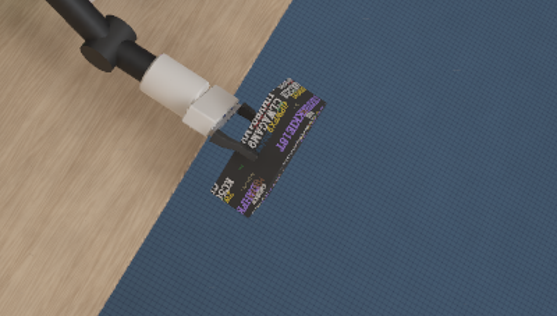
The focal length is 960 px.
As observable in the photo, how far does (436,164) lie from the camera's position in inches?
100.69

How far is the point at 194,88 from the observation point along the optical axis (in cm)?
127.7

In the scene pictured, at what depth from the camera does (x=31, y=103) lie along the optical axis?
1.42 meters

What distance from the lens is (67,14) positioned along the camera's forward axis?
1257 millimetres

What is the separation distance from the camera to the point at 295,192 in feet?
8.04

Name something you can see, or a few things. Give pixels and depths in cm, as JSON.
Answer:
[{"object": "box", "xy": [270, 146], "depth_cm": 125.2}]

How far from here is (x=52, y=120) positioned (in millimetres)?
1418
